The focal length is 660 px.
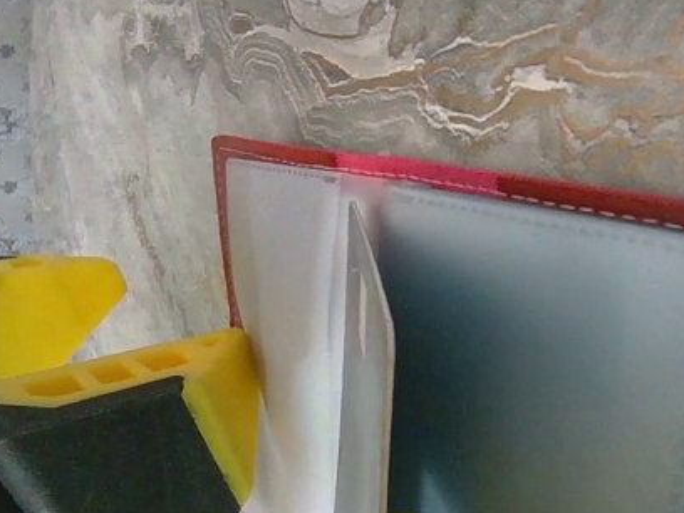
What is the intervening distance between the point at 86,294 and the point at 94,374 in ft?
0.35

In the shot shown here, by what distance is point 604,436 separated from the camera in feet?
0.27

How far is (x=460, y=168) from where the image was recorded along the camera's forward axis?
0.11m

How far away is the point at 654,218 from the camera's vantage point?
0.254ft

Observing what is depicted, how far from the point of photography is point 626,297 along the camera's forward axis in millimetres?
81

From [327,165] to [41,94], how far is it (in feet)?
1.38

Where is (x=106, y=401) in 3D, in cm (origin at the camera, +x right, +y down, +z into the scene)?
(-4.5, 2.8, 12.5)

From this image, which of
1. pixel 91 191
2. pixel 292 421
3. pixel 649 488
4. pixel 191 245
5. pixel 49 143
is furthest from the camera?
pixel 49 143

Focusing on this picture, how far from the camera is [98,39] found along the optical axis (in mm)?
329

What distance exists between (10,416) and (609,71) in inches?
4.48

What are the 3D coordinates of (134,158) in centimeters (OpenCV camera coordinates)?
(-8.6, -4.1, 28.0)

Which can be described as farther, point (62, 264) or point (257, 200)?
point (62, 264)

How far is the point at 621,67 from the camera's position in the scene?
0.08 m

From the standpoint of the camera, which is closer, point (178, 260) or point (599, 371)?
point (599, 371)

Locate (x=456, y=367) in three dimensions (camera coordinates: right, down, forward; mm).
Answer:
(19, 18, 106)

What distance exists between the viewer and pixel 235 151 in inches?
7.19

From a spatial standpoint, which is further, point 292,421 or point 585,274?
point 292,421

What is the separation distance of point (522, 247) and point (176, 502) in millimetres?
89

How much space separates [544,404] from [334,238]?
0.06 meters

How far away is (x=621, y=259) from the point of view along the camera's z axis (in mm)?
82

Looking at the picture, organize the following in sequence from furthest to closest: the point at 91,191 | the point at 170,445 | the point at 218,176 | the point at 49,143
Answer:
the point at 49,143, the point at 91,191, the point at 218,176, the point at 170,445

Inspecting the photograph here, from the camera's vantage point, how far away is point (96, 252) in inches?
13.93
